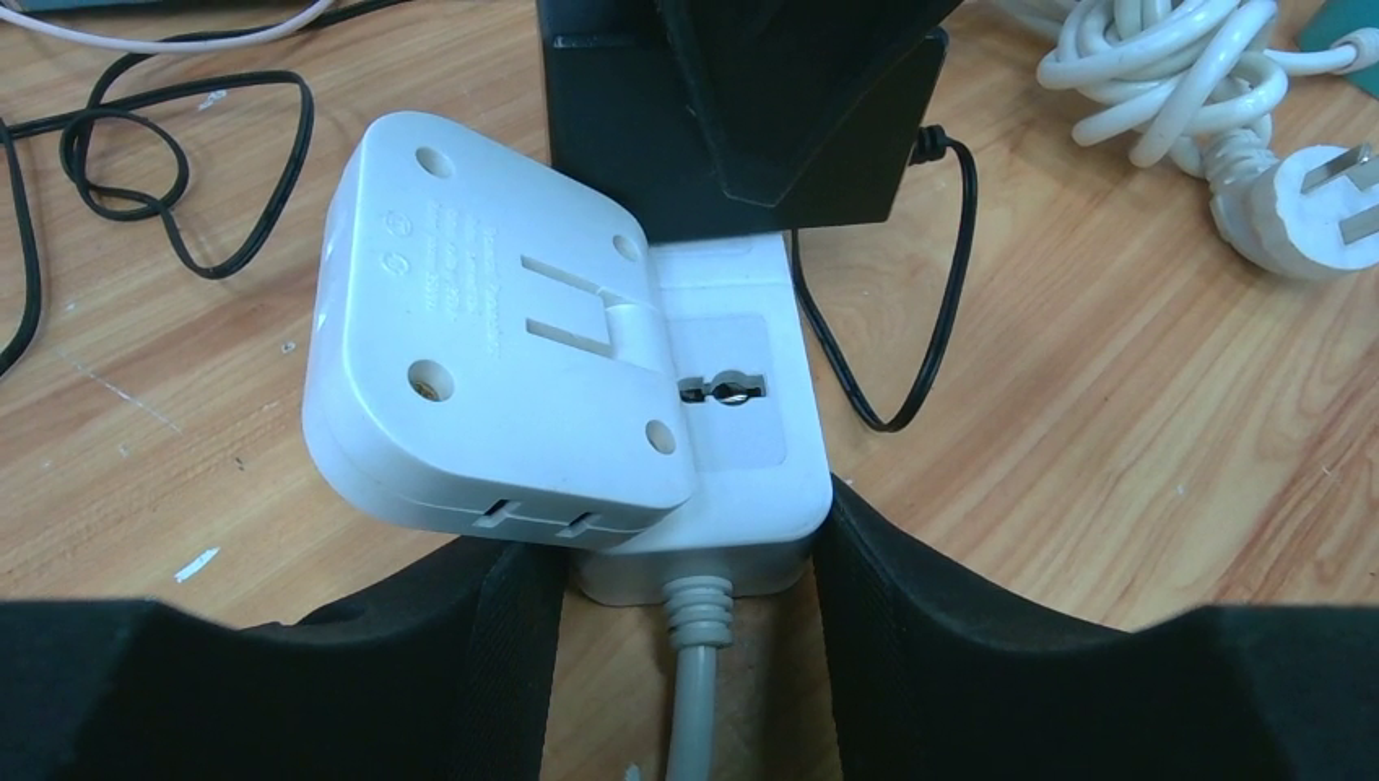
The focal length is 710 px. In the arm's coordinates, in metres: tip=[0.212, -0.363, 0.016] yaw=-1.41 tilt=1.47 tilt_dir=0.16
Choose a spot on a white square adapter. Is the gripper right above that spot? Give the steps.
White square adapter: at (561, 389)
Going straight down, the gripper lands at: (698, 485)
Offset right in the picture ~ -0.022 m
Offset up in the picture ~ -0.012 m (measured parallel to the ground, though from here the point appears above the landing spot)
Picture right, in the arm's axes = (cos(yaw), sin(yaw)) = (cos(-1.41), sin(-1.41)) = (0.160, -0.987)
Picture up, in the arm's axes = (-sin(yaw), cos(yaw)) = (0.987, 0.160)
Move = offset right * picture right + offset up * picture up = -0.022 * (0.160, -0.987) + (-0.012) * (0.987, 0.160) = (-0.015, 0.020) m
New position = tip + move = (0.212, -0.363) + (-0.015, 0.020) = (0.197, -0.343) m
Length of the move = sqrt((-0.015)**2 + 0.020**2) = 0.025 m
Lined up (within 0.02 m)? 0.025 >= 0.02, so no
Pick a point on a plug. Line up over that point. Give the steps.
Plug: at (1295, 204)
Going straight down, the gripper lands at: (698, 485)
Offset right in the picture ~ 0.151 m
Offset up in the picture ~ 0.076 m
Picture right, in the arm's axes = (cos(yaw), sin(yaw)) = (cos(-1.41), sin(-1.41)) = (0.160, -0.987)
Picture up, in the arm's axes = (-sin(yaw), cos(yaw)) = (0.987, 0.160)
Move = offset right * picture right + offset up * picture up = 0.151 * (0.160, -0.987) + 0.076 * (0.987, 0.160) = (0.099, -0.137) m
New position = tip + move = (0.212, -0.363) + (0.099, -0.137) = (0.311, -0.500) m
Length of the move = sqrt(0.099**2 + (-0.137)**2) = 0.169 m
Lined up before moving (within 0.02 m)? 0.169 >= 0.02, so no
